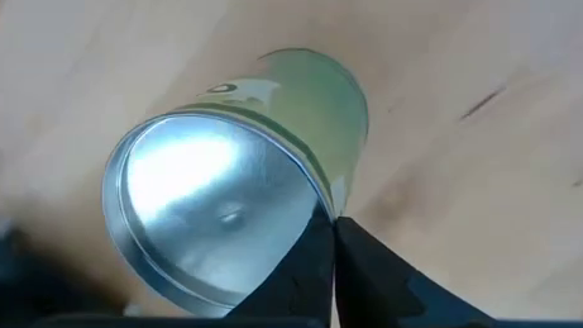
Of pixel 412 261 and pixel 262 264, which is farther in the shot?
pixel 412 261

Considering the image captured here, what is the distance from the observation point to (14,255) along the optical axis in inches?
10.30

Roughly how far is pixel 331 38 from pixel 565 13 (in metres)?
0.13

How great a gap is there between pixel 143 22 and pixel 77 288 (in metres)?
0.19

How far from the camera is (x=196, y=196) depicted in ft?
0.42

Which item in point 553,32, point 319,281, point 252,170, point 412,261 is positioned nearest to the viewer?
point 319,281

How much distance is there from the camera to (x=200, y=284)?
13.4 cm

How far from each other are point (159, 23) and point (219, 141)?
137 millimetres

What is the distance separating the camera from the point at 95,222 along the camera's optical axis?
0.902 ft

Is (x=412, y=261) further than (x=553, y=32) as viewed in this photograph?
Yes

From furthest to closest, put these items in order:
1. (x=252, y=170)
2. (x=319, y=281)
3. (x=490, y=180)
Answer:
(x=490, y=180)
(x=252, y=170)
(x=319, y=281)

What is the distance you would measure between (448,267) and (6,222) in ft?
1.01

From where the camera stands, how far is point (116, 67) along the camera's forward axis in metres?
0.24

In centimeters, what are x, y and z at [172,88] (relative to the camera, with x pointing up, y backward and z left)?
(4.5, -24.1, 7.0)

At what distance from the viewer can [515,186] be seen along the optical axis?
0.869ft

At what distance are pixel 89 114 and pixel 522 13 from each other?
258 millimetres

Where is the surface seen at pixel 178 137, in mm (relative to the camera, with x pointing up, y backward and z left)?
(8, -122, 34)

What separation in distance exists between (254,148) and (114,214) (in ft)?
0.16

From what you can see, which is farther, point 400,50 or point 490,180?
point 490,180

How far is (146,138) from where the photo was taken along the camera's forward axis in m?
0.12

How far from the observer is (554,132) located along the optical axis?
0.823 feet

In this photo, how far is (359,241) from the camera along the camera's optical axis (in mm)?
89

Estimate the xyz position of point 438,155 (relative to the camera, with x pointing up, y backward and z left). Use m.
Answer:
(0.006, -0.257, -0.092)
